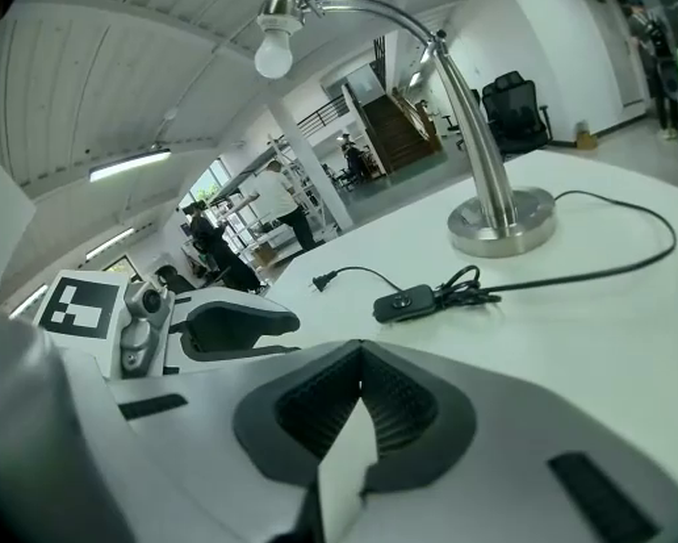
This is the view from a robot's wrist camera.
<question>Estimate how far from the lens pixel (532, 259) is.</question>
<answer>Around 15.6 centimeters.</answer>
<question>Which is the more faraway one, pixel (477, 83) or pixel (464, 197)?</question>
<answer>Pixel (477, 83).</answer>
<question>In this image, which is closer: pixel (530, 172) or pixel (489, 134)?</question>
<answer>Pixel (489, 134).</answer>
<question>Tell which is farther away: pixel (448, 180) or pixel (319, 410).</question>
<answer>Pixel (448, 180).</answer>
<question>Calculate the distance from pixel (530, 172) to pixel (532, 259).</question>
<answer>Around 28.2 centimeters.</answer>
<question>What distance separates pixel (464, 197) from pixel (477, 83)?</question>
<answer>Around 446.9 centimeters.</answer>
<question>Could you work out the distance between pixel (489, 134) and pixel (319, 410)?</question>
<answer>Around 29.3 centimeters.</answer>
